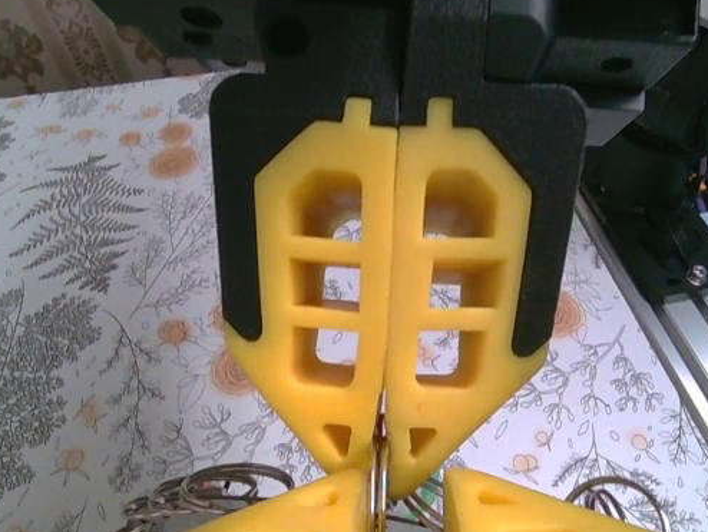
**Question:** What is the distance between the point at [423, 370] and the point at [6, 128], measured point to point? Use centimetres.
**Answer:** Best guess: 44.8 centimetres.

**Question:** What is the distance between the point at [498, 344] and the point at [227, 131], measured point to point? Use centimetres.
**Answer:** Best guess: 5.2 centimetres.

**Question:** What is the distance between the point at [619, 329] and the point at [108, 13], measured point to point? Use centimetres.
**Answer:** Best guess: 33.9 centimetres.

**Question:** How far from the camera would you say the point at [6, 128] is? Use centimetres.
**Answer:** It's about 53.4 centimetres away.

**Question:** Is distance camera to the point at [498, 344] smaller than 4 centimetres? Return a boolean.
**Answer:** false

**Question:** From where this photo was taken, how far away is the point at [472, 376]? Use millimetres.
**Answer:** 90 millimetres from the camera.

